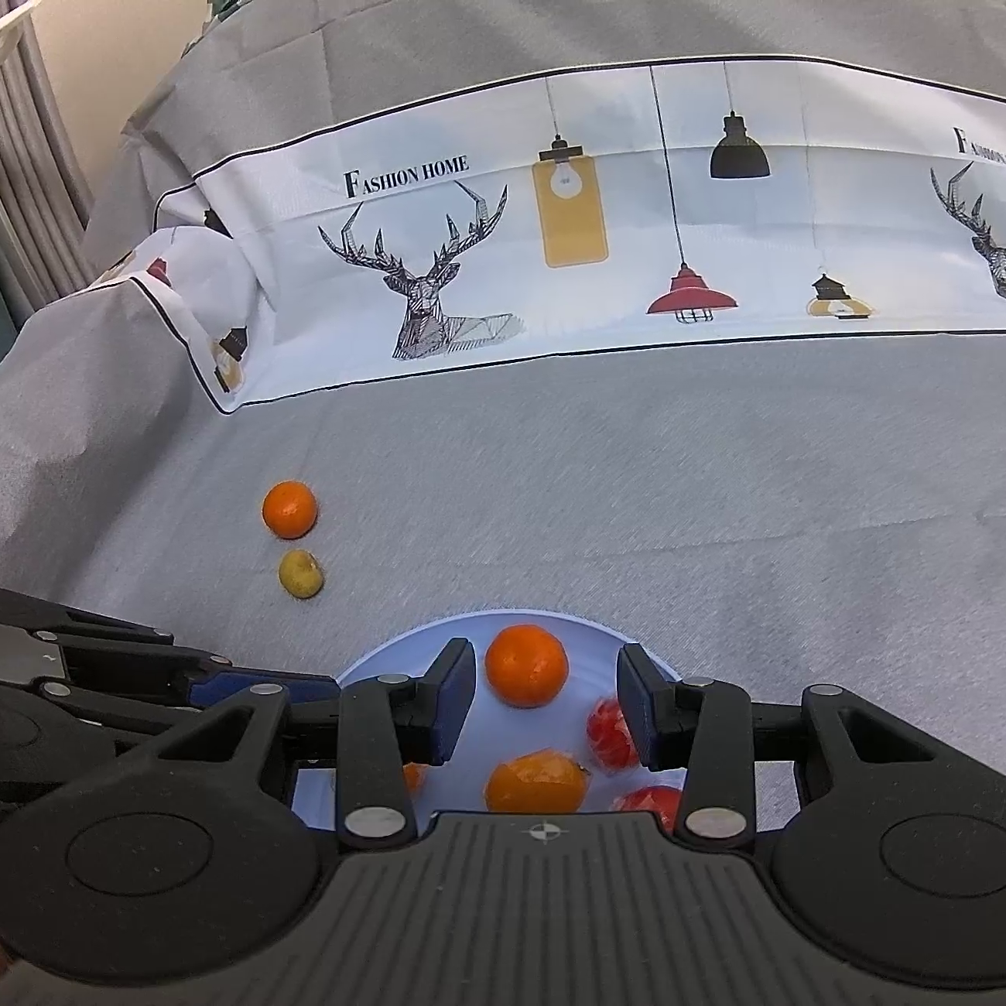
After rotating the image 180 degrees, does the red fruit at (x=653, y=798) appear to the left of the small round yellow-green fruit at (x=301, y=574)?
Yes
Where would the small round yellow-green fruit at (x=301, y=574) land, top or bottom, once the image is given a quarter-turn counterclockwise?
Bottom
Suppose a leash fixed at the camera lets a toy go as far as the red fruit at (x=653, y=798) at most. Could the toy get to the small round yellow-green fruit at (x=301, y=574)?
No
